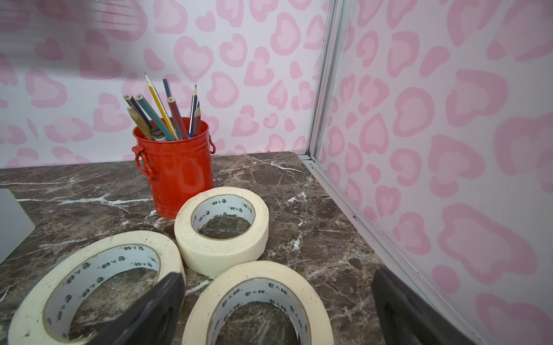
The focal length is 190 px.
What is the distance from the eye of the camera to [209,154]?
286 mm

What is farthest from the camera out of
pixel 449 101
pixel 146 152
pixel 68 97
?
pixel 68 97

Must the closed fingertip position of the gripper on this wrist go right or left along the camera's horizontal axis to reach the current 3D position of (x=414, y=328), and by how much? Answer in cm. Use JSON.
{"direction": "right", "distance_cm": 4.9}

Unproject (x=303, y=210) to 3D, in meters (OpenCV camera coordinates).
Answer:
(0.050, 0.058, 0.325)

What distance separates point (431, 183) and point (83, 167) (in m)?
0.61

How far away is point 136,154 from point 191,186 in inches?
3.02

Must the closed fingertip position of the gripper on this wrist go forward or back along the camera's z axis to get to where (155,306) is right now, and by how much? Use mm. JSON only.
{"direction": "back", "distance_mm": 21}

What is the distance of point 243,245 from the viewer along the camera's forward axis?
0.21 metres

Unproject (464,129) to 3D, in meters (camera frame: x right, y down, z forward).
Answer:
(0.241, -0.051, 0.244)

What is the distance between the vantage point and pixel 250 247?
214 mm

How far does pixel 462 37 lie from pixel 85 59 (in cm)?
58.6

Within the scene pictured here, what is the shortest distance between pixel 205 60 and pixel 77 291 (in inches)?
15.41

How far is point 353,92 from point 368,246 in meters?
0.30

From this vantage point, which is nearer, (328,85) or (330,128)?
(328,85)

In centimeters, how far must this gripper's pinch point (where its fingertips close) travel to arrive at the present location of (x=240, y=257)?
12.6

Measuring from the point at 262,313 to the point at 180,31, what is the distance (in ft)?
1.49

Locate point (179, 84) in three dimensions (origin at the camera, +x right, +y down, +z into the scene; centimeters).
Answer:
(-19.9, -17.4, 40.6)

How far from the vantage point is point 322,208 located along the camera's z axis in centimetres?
33.3

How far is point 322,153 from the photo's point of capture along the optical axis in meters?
0.55

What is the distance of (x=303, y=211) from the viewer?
0.32 m

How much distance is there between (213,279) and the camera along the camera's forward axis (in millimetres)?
217

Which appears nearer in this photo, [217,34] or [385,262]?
[385,262]

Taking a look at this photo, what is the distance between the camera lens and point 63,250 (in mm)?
230

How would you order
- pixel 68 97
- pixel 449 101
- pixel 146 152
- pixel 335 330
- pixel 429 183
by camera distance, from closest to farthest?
pixel 335 330 < pixel 146 152 < pixel 449 101 < pixel 429 183 < pixel 68 97

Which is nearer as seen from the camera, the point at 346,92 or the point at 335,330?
the point at 335,330

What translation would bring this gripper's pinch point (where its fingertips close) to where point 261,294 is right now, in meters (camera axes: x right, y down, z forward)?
(-0.013, 0.065, 0.102)

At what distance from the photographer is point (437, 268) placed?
28.3 cm
